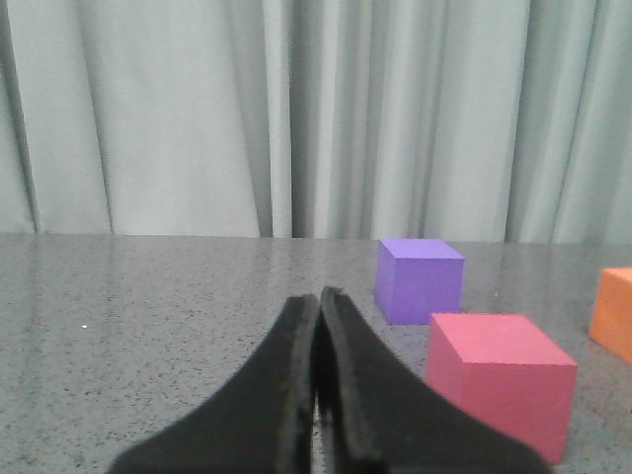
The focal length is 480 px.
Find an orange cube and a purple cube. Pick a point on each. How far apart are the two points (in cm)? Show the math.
Orange cube: pixel (610, 328), depth ≈ 39.0 cm
Purple cube: pixel (420, 271), depth ≈ 40.9 cm
Offset in the image plane ≈ 15.4 cm
Depth offset = 40.9 − 39.0 = 1.9 cm
Distance = √(offset in the image plane² + depth offset²) = √(15.4² + 1.9²) = 15.5 cm
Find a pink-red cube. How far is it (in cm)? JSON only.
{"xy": [492, 364], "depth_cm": 24.4}
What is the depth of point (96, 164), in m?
0.634
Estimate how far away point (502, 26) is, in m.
0.631
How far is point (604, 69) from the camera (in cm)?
64.6
